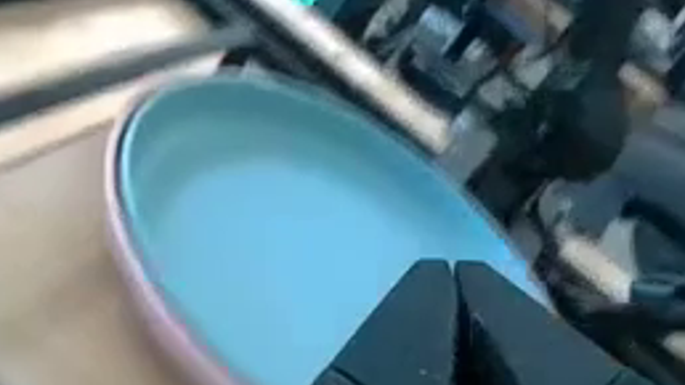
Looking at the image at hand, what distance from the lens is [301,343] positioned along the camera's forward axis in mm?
294

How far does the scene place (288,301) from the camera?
307 mm

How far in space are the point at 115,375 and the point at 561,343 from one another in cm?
19.7

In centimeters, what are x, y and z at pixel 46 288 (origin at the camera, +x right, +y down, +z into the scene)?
(-8.8, 2.8, 26.1)

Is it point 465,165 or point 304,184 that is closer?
point 304,184

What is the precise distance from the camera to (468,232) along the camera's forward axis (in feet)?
1.247

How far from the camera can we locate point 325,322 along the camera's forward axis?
312 millimetres

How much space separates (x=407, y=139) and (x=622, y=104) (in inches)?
8.00

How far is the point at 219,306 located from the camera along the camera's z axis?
278mm

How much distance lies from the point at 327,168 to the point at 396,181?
3.3 centimetres

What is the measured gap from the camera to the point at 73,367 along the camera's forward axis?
9.72 inches

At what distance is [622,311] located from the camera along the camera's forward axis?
0.750m

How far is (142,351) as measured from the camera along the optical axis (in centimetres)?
26.3

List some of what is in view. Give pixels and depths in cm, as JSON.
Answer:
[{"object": "pink plate", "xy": [195, 362], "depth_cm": 24.1}, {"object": "pale blue-green plate", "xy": [285, 229], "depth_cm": 33.3}]

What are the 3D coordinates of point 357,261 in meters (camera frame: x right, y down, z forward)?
(0.006, 0.027, 0.347)

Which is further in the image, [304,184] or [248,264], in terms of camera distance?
[304,184]

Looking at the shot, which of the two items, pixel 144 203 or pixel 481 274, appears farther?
pixel 144 203

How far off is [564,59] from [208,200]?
0.475 m
